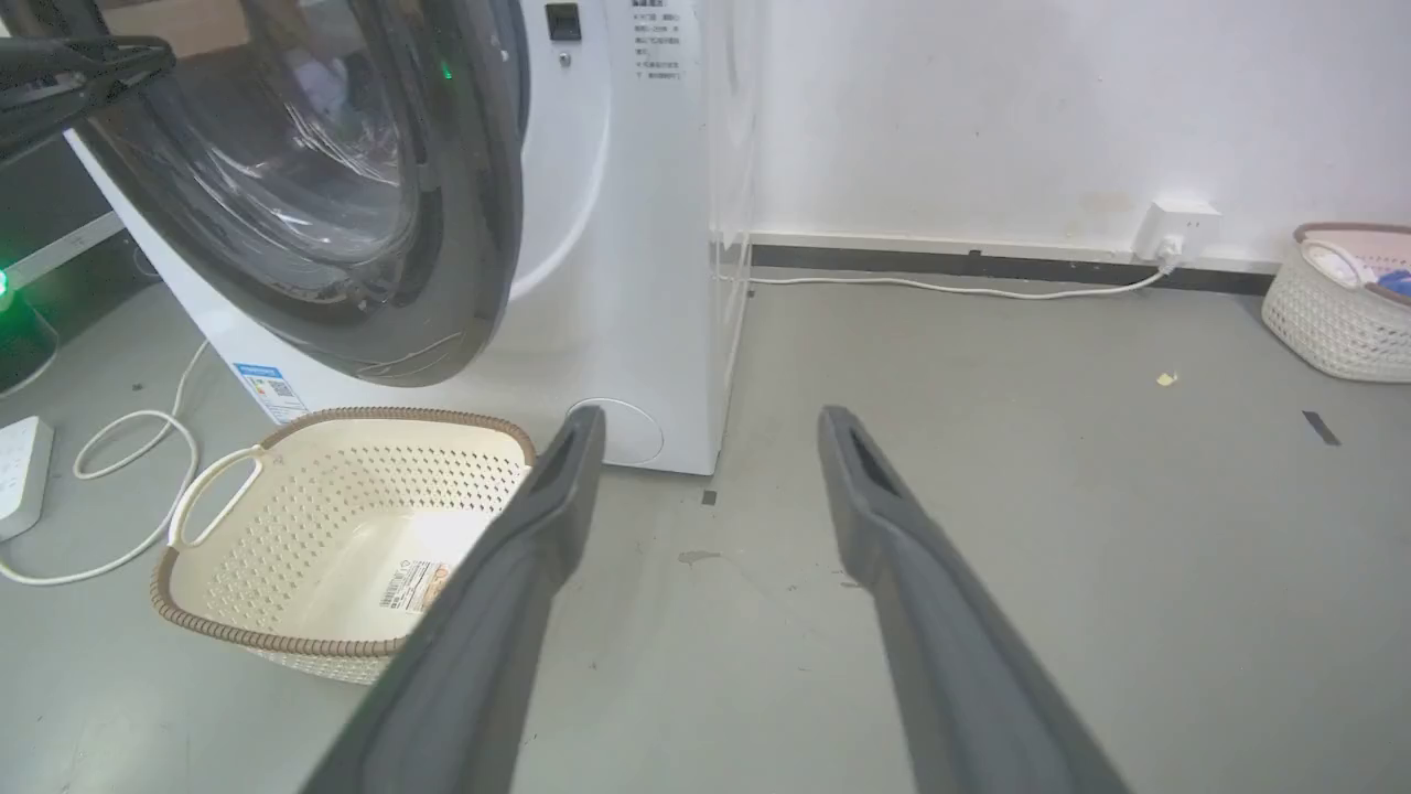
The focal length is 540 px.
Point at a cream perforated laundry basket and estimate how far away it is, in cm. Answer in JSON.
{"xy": [305, 580], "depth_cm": 56.7}
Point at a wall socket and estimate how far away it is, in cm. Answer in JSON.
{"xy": [1183, 218], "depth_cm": 82.6}
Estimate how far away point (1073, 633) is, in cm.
51.5
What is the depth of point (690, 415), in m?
0.569
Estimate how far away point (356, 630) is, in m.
0.535
